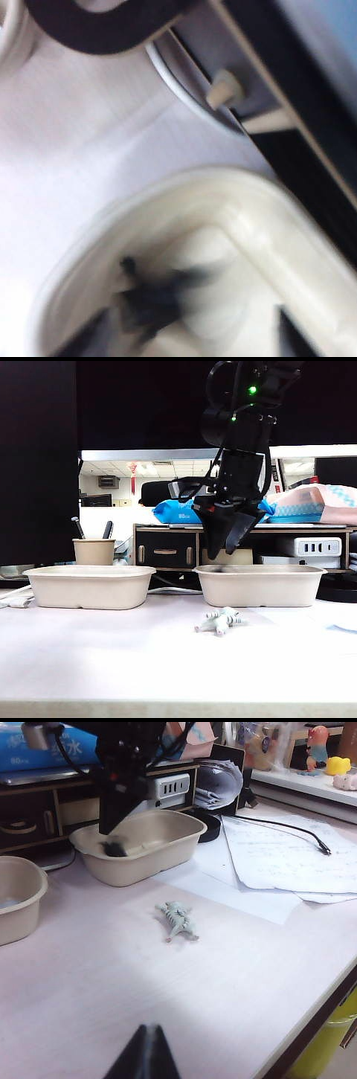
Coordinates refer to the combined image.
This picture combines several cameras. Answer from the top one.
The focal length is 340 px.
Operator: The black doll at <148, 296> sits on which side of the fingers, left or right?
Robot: left
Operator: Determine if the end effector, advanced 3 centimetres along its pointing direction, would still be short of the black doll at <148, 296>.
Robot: Yes.
